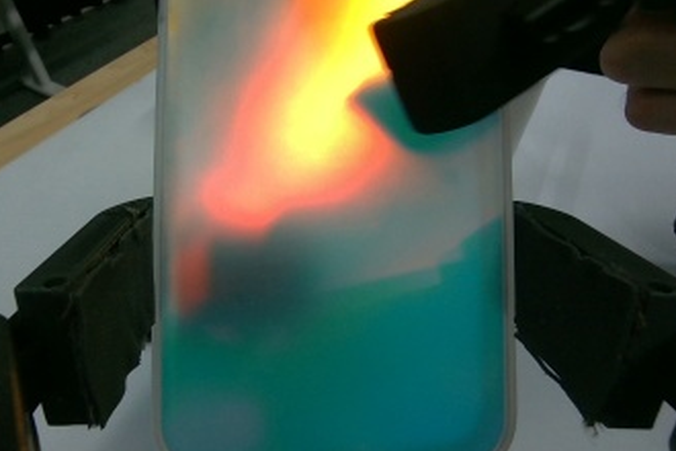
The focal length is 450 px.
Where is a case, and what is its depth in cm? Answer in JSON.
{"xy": [330, 273], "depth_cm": 8.1}
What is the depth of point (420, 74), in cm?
8.0
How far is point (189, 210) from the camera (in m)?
0.082
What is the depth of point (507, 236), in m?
0.082
